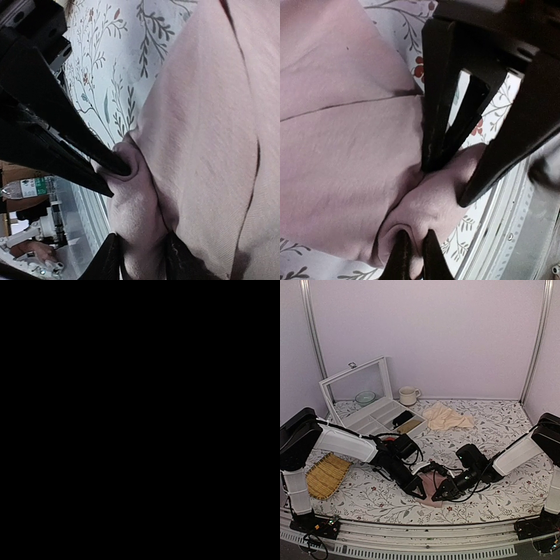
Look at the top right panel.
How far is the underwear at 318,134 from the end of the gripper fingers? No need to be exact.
0.07 m

